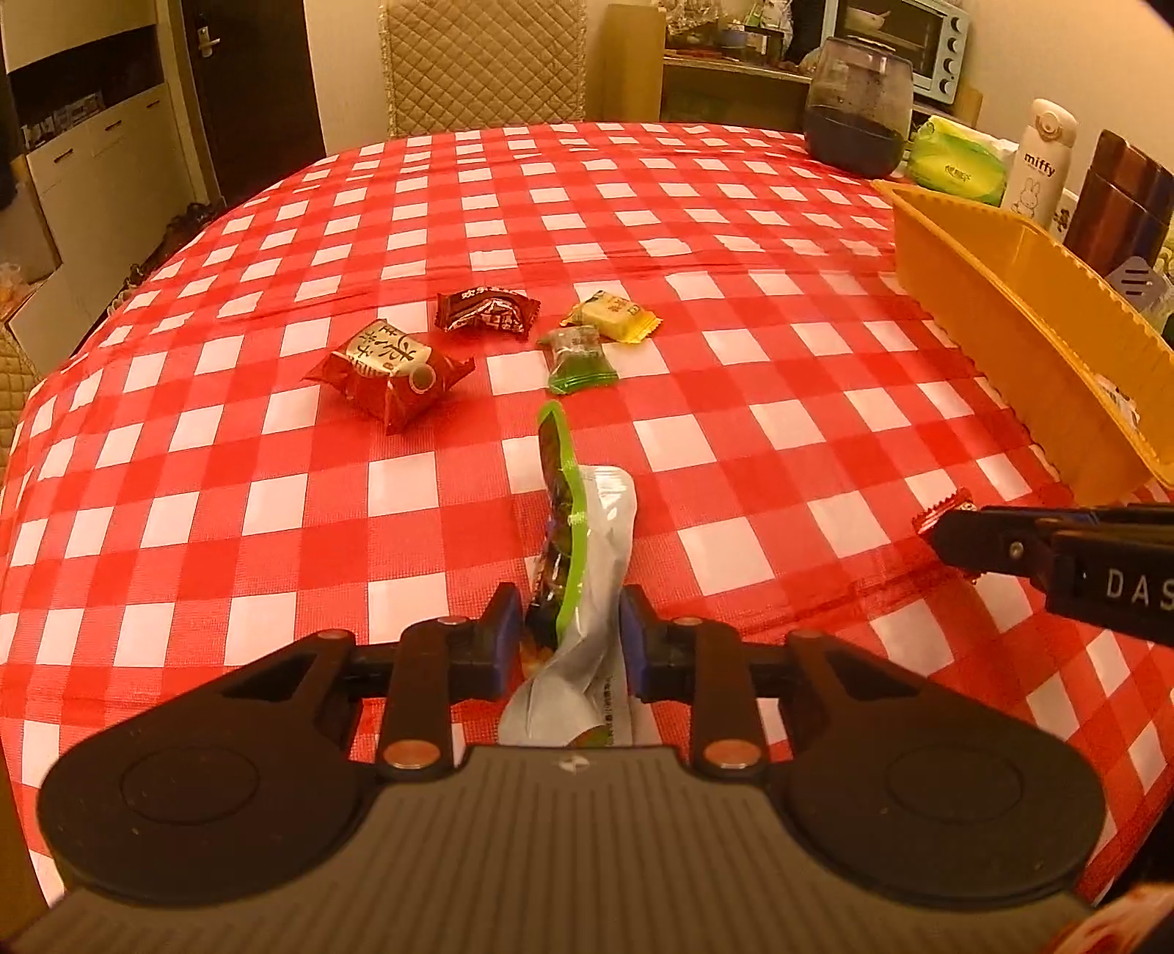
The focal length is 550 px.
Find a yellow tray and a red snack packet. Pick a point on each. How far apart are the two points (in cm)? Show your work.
Yellow tray: at (1029, 312), depth ~ 19.4 cm
Red snack packet: at (393, 376), depth ~ 20.9 cm
Difference across the image ~ 30.2 cm
Depth difference = 20.9 - 19.4 = 1.5 cm
Distance = sqrt(difference across the image**2 + depth difference**2) = sqrt(30.2**2 + 1.5**2) = 30.2 cm
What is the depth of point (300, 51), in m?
1.89
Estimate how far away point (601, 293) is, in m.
0.28
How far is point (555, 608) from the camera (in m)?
0.13
